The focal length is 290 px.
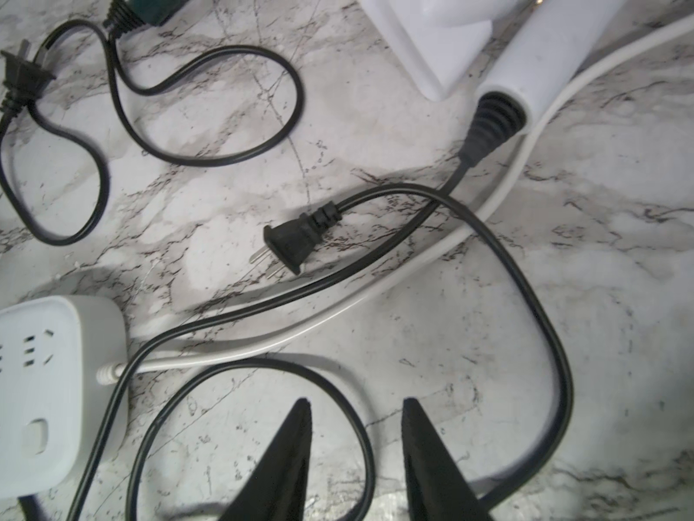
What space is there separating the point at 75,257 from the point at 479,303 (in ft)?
0.913

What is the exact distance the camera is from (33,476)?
161 millimetres

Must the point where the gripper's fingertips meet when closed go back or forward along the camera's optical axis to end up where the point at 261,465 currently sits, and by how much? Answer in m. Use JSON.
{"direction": "back", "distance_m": 0.026}

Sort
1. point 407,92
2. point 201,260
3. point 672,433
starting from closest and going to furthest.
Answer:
point 672,433
point 407,92
point 201,260

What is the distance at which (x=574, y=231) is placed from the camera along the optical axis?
0.136 m

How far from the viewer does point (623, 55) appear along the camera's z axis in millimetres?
126

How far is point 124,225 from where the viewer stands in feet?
0.703

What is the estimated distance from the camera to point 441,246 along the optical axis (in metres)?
0.142

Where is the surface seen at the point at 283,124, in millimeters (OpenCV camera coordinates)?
(-41, -84, 192)

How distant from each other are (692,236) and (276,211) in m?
0.207

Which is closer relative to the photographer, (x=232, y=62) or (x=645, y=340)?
(x=645, y=340)

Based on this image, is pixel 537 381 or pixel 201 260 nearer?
pixel 537 381

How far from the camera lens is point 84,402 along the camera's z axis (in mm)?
163

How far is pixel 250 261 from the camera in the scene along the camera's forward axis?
0.600 ft

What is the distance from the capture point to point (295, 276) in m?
0.173

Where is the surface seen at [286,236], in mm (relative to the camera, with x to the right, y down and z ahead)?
(-31, -12, 152)

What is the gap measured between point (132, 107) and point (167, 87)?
42 mm

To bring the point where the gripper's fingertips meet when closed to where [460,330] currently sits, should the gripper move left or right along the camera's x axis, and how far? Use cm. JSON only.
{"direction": "right", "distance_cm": 5.3}

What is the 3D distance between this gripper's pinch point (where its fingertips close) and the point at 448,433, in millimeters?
68

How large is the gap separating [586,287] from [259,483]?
5.92 inches

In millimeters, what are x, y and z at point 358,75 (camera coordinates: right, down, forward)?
(8, -110, 182)

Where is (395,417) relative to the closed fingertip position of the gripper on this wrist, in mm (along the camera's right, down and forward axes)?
(20, 25, 50)

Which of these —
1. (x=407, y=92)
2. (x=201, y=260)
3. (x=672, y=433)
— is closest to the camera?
(x=672, y=433)

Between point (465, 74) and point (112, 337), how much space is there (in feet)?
0.841

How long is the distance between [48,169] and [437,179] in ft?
1.003

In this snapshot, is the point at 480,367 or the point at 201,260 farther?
the point at 201,260

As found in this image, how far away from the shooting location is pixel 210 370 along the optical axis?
6.74 inches
